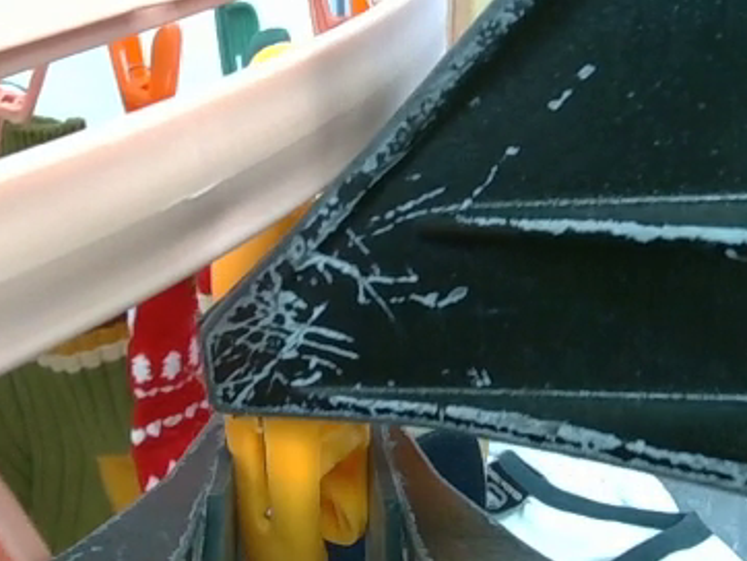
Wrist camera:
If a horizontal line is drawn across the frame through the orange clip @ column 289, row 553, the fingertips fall above it.
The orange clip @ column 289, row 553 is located 3 centimeters from the end effector's fingertips.
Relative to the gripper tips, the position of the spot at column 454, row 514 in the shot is lower.
